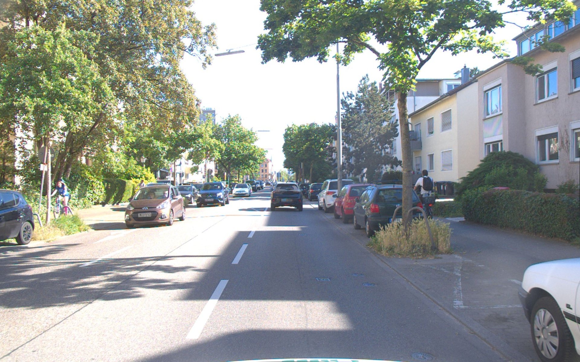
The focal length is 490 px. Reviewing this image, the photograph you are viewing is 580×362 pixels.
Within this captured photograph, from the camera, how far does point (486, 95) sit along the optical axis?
30.6 metres

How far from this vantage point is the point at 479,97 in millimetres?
31305

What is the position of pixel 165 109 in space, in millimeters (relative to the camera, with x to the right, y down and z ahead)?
(-7889, -4012, 29665)

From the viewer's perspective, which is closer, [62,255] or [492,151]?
[62,255]

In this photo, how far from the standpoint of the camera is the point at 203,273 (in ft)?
27.3

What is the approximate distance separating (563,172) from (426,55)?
17626 mm

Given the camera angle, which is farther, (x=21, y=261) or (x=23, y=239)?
(x=23, y=239)

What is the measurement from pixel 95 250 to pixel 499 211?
1122cm

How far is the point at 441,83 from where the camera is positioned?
5642 centimetres

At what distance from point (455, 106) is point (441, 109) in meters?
3.15

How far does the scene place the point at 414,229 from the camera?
10.9m

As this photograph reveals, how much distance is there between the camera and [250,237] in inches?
542

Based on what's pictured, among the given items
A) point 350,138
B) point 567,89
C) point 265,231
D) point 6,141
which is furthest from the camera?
point 350,138

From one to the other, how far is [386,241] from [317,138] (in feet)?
129

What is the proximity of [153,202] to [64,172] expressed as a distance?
10344mm

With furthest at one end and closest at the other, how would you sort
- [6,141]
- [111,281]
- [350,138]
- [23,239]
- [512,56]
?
[350,138], [6,141], [23,239], [512,56], [111,281]

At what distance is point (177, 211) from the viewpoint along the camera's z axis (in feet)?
62.3

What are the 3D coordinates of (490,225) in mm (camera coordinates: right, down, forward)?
(6137, 1421, 15293)

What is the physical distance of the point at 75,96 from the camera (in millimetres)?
15222

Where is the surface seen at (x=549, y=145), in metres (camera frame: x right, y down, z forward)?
(13.26, -1.63, 25.37)

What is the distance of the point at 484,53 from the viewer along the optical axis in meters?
9.86

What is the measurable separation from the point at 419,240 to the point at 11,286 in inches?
308

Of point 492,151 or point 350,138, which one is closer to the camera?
point 492,151
